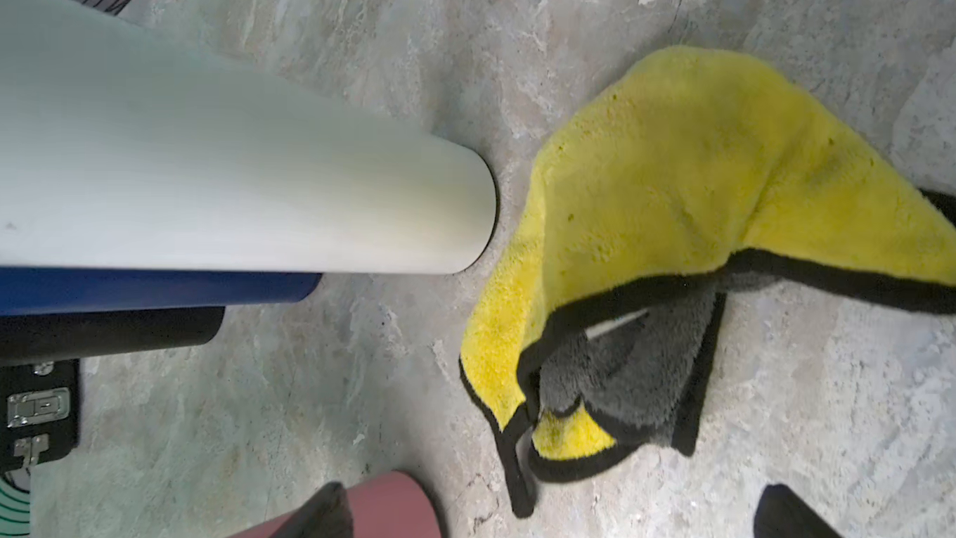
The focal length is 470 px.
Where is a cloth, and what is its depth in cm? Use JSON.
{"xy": [705, 187], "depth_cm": 14.1}
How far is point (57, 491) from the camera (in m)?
0.520
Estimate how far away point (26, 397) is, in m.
0.462
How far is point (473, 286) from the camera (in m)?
0.248
